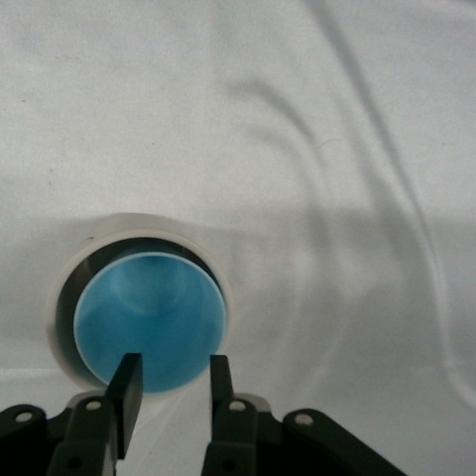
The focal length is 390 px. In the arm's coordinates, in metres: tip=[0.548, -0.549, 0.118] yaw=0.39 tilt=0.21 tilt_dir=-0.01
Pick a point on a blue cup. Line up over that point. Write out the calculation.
Blue cup: at (153, 304)
Where the gripper would land: (154, 304)
Error right in the picture: about -0.001 m
Error up in the picture: about 0.000 m
Picture right, in the arm's axes = (cos(yaw), sin(yaw)) = (cos(0.39), sin(0.39)) = (0.925, 0.380)
Picture up, in the arm's axes = (-sin(yaw), cos(yaw)) = (-0.380, 0.925)
Move = error right * picture right + error up * picture up = -0.001 * (0.925, 0.380) + 0.000 * (-0.380, 0.925) = (-0.001, 0.000) m
New position = tip + move = (0.548, -0.549) + (-0.001, 0.000) = (0.547, -0.549) m
Distance to move = sqrt((-0.001)^2 + 0.000^2) = 0.001 m
Already lined up (within 0.02 m)? 0.001 < 0.02, so yes
